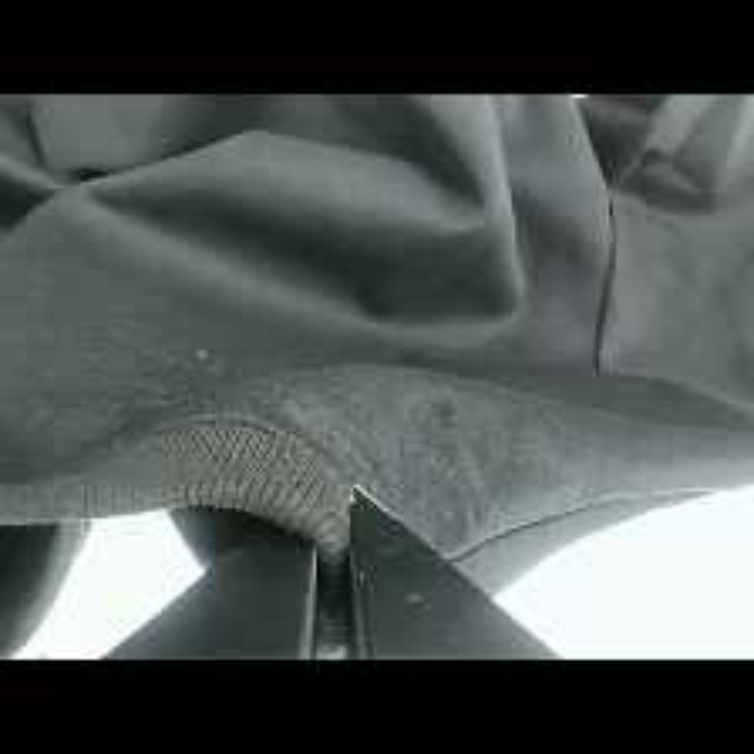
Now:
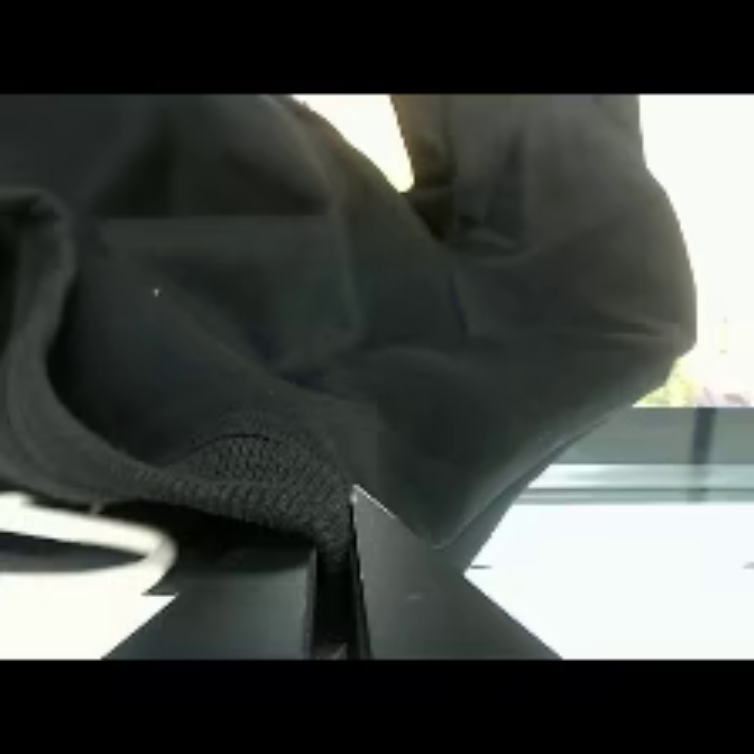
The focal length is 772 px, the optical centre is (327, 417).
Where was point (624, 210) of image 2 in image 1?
out of view
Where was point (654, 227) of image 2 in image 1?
out of view
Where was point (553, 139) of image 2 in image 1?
out of view
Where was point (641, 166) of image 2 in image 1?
out of view
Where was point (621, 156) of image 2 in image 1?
out of view
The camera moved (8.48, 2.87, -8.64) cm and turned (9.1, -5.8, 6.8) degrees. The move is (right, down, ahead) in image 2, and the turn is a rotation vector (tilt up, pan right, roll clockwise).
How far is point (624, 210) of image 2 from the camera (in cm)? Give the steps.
Same point in image 1: out of view, so can't triangulate
Depth ~ 39.8 cm
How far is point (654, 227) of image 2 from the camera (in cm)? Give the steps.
Same point in image 1: out of view, so can't triangulate
Depth ~ 39.4 cm
